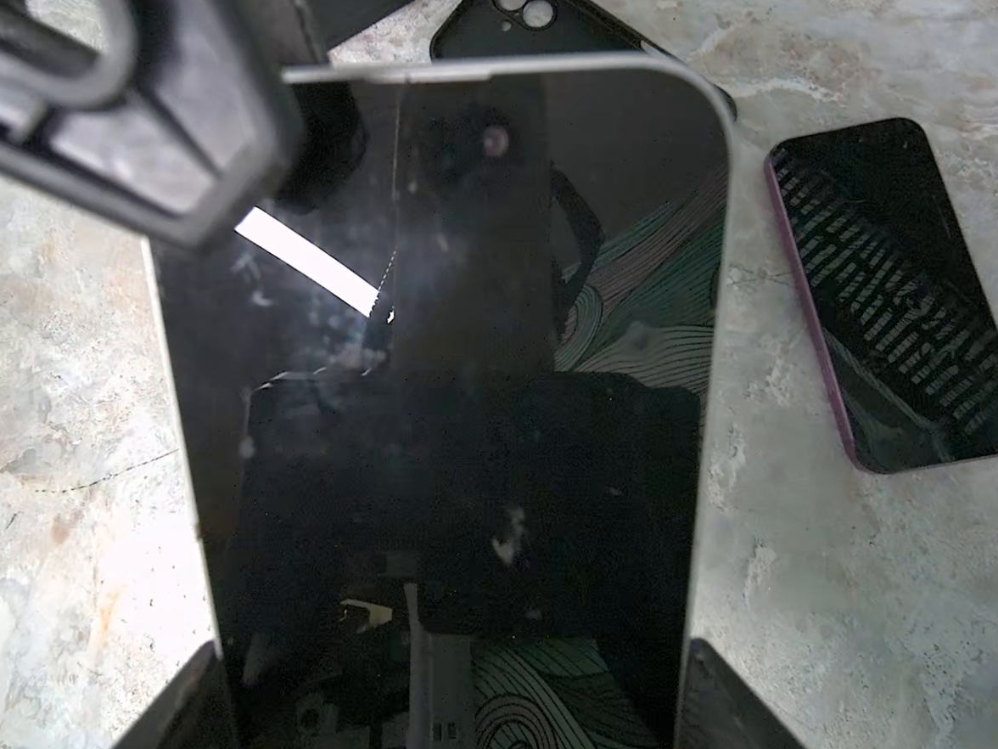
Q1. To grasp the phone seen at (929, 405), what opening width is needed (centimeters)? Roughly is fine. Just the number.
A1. 7

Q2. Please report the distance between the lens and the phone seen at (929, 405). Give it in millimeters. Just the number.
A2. 239

